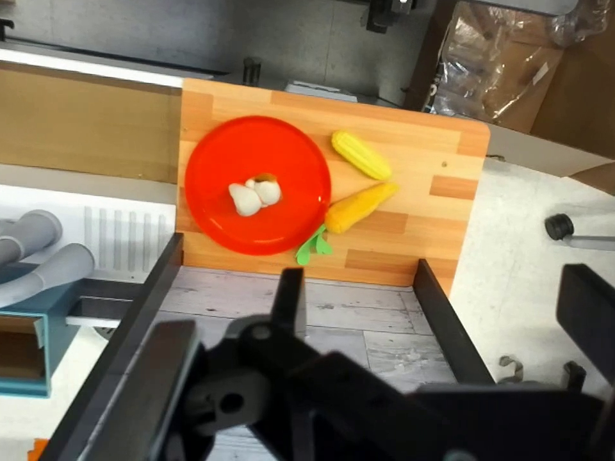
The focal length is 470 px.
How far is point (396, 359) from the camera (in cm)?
53.2
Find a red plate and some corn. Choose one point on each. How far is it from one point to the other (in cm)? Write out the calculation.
Red plate: at (254, 146), depth ≈ 59.2 cm
Corn: at (353, 149), depth ≈ 57.7 cm
Gap across the image ≈ 12.5 cm
Depth gap = 59.2 − 57.7 = 1.5 cm
Distance = √(gap across the image² + depth gap²) = √(12.5² + 1.5²) = 12.6 cm
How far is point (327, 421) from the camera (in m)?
0.09
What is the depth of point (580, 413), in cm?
9.1
